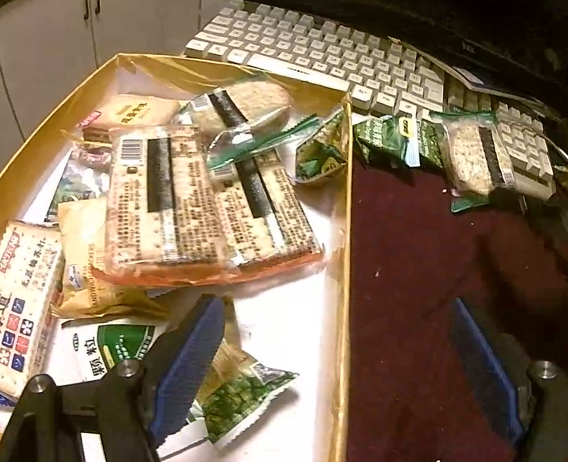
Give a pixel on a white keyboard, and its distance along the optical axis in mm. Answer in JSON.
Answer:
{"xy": [339, 60], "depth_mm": 317}

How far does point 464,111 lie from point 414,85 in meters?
0.061

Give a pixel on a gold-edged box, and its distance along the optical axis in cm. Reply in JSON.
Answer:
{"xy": [346, 266], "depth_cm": 16.5}

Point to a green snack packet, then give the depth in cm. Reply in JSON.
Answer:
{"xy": [390, 132], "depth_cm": 26.4}

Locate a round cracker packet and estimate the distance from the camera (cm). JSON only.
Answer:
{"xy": [479, 160], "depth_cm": 25.7}

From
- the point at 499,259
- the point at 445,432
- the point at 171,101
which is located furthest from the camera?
the point at 171,101

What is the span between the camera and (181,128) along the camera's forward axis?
7.93 inches

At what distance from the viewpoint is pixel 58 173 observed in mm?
216

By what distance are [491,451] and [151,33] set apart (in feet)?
4.896

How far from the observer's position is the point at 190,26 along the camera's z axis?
1357 millimetres

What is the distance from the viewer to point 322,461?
0.133 m

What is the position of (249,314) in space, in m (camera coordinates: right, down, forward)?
(-0.020, 0.045, 0.185)

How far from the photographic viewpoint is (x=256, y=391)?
142mm

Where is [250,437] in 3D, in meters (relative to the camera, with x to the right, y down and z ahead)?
(-0.019, 0.100, 0.145)

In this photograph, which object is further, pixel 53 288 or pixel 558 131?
pixel 558 131

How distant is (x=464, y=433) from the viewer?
15.1 centimetres

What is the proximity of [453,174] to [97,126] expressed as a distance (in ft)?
0.916

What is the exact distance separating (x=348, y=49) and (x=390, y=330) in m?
0.292

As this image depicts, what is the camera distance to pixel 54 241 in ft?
0.558

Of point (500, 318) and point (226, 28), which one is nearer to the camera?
point (500, 318)

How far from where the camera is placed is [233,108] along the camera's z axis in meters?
0.230
